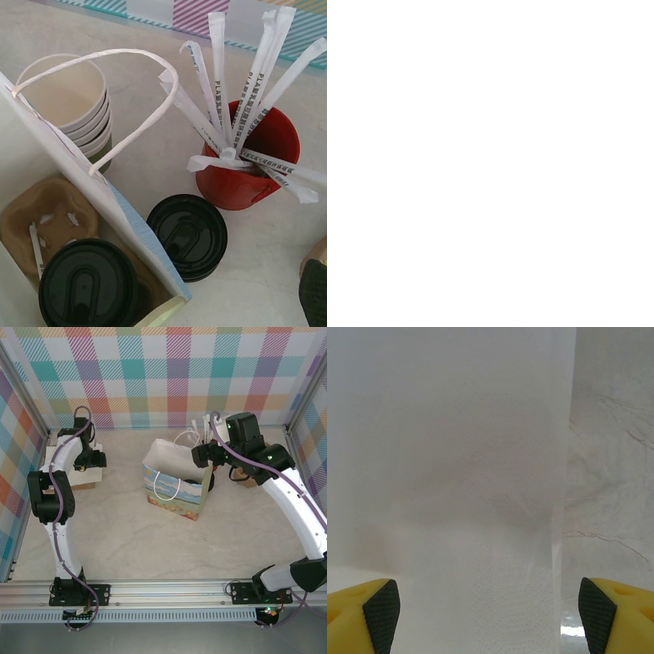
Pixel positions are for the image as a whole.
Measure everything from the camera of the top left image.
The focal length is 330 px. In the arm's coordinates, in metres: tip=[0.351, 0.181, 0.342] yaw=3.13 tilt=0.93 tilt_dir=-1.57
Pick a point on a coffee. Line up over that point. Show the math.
Coffee: at (89, 293)
Where the gripper would land: (143, 310)
Gap right in the image ≈ -0.044 m
Gap up in the image ≈ 0.012 m
Image right, in the arm's axes = (cos(yaw), sin(yaw)) = (cos(3.13), sin(3.13)) = (-1.000, 0.012)
Image up, in the arm's axes = (-sin(yaw), cos(yaw)) = (-0.012, -1.000)
Move = gap right × image right + gap up × image up = -0.044 × (-1.000, 0.012) + 0.012 × (-0.012, -1.000) = (0.044, -0.013) m
Goal = tip + move = (0.351, 0.181) + (0.044, -0.013) = (0.395, 0.168) m
Length of the move = √(0.044² + (-0.013)²) = 0.046 m
Lined up already (within 0.02 m)? 0.046 ≥ 0.02, so no
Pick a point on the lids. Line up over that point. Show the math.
Lids: at (186, 236)
Where the gripper would land: (143, 310)
Gap right in the image ≈ 0.051 m
Gap up in the image ≈ 0.077 m
Image right, in the arm's axes = (cos(yaw), sin(yaw)) = (cos(3.13), sin(3.13)) = (-1.000, 0.012)
Image up, in the arm's axes = (-sin(yaw), cos(yaw)) = (-0.012, -1.000)
Move = gap right × image right + gap up × image up = 0.051 × (-1.000, 0.012) + 0.077 × (-0.012, -1.000) = (-0.052, -0.076) m
Goal = tip + move = (0.351, 0.181) + (-0.052, -0.076) = (0.299, 0.105) m
Length of the move = √((-0.052)² + (-0.076)²) = 0.092 m
Lined up already (within 0.02 m)? 0.092 ≥ 0.02, so no
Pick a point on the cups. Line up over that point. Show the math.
Cups: at (68, 103)
Where the gripper would land: (143, 310)
Gap right in the image ≈ -0.075 m
Gap up in the image ≈ 0.206 m
Image right, in the arm's axes = (cos(yaw), sin(yaw)) = (cos(3.13), sin(3.13)) = (-1.000, 0.012)
Image up, in the arm's axes = (-sin(yaw), cos(yaw)) = (-0.012, -1.000)
Move = gap right × image right + gap up × image up = -0.075 × (-1.000, 0.012) + 0.206 × (-0.012, -1.000) = (0.073, -0.207) m
Goal = tip + move = (0.351, 0.181) + (0.073, -0.207) = (0.424, -0.026) m
Length of the move = √(0.073² + (-0.207)²) = 0.219 m
Lined up already (within 0.02 m)? 0.219 ≥ 0.02, so no
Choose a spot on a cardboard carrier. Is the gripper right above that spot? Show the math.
Cardboard carrier: at (47, 220)
Where the gripper would land: (143, 310)
Gap right in the image ≈ -0.123 m
Gap up in the image ≈ 0.111 m
Image right, in the arm's axes = (cos(yaw), sin(yaw)) = (cos(3.13), sin(3.13)) = (-1.000, 0.012)
Image up, in the arm's axes = (-sin(yaw), cos(yaw)) = (-0.012, -1.000)
Move = gap right × image right + gap up × image up = -0.123 × (-1.000, 0.012) + 0.111 × (-0.012, -1.000) = (0.122, -0.112) m
Goal = tip + move = (0.351, 0.181) + (0.122, -0.112) = (0.473, 0.069) m
Length of the move = √(0.122² + (-0.112)²) = 0.166 m
Lined up (within 0.02 m)? 0.166 ≥ 0.02, so no
